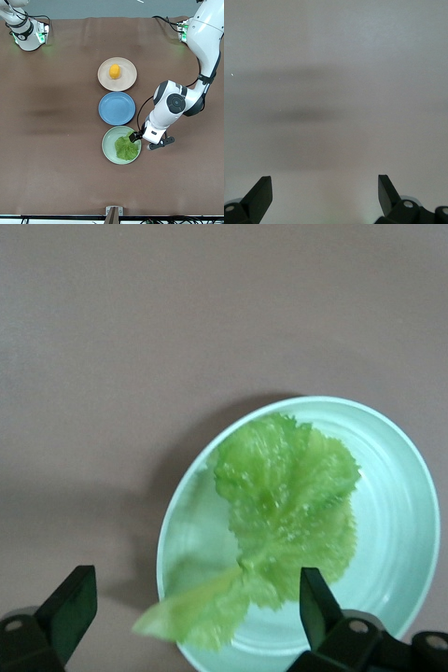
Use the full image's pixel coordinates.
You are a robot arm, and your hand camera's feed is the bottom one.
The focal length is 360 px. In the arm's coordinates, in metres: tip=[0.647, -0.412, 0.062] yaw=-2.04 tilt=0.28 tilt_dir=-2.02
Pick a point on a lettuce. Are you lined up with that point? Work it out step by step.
Lettuce: at (292, 505)
Spot straight below the gripper: (176, 547)
Error right in the image ≈ 0.074 m
Error up in the image ≈ 0.021 m
Image right, in the arm's axes = (cos(yaw), sin(yaw)) = (cos(-2.04), sin(-2.04)) = (-0.452, -0.892)
Image up, in the arm's axes = (-sin(yaw), cos(yaw)) = (0.892, -0.452)
Move = error right × image right + error up × image up = 0.074 × (-0.452, -0.892) + 0.021 × (0.892, -0.452) = (-0.015, -0.075) m
New position = tip + move = (0.647, -0.412) + (-0.015, -0.075) = (0.632, -0.487) m
Distance to move = √((-0.015)² + (-0.075)²) = 0.076 m
Lined up (within 0.02 m)? 0.076 ≥ 0.02, so no
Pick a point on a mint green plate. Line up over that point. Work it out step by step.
Mint green plate: at (404, 533)
Spot straight below the gripper: (176, 547)
Error right in the image ≈ 0.164 m
Error up in the image ≈ -0.008 m (measured parallel to the ground, though from here the point appears above the landing spot)
Image right, in the arm's axes = (cos(yaw), sin(yaw)) = (cos(-2.04), sin(-2.04)) = (-0.452, -0.892)
Image up, in the arm's axes = (-sin(yaw), cos(yaw)) = (0.892, -0.452)
Move = error right × image right + error up × image up = 0.164 × (-0.452, -0.892) + (-0.008) × (0.892, -0.452) = (-0.081, -0.143) m
New position = tip + move = (0.647, -0.412) + (-0.081, -0.143) = (0.566, -0.555) m
Distance to move = √((-0.081)² + (-0.143)²) = 0.164 m
Lined up already (within 0.02 m)? 0.164 ≥ 0.02, so no
